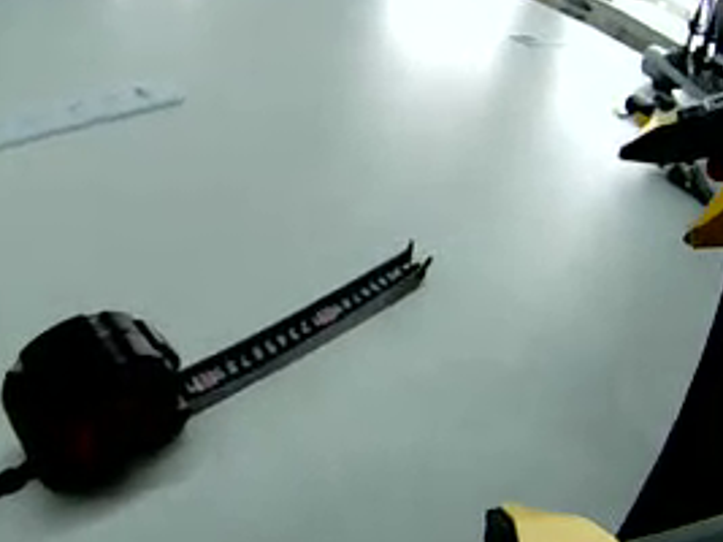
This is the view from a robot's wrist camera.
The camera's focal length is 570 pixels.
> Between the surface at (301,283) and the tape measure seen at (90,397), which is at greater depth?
The surface at (301,283)
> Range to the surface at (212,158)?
Approximately 0.501 m
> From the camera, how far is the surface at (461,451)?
Approximately 0.338 m
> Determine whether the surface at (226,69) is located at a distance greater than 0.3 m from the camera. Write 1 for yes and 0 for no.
1
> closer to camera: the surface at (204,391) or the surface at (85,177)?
The surface at (204,391)
